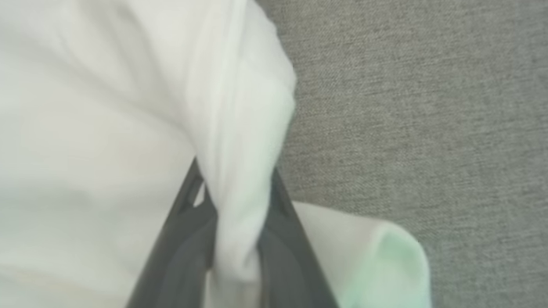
viewer distance to the spot at <389, 184>: 14 cm.
distance the spot at <41, 223> to the spot at <394, 205>: 13 cm.
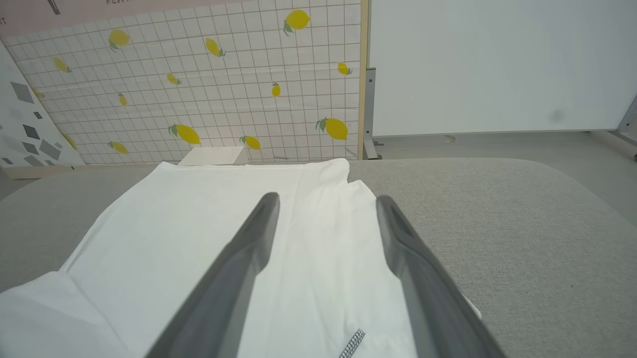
viewer distance to the spot at <277, 105>: 88 cm.
distance the spot at <69, 279> to the spot at <306, 327>: 28 cm.
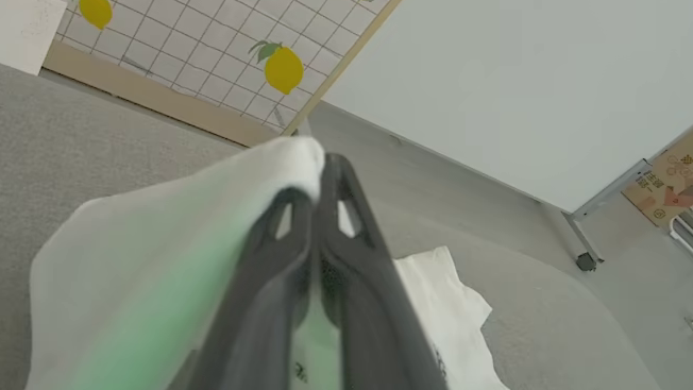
viewer distance to the spot at <472, 303>: 49 cm.
distance the spot at <554, 289> to the spot at <12, 373>: 61 cm.
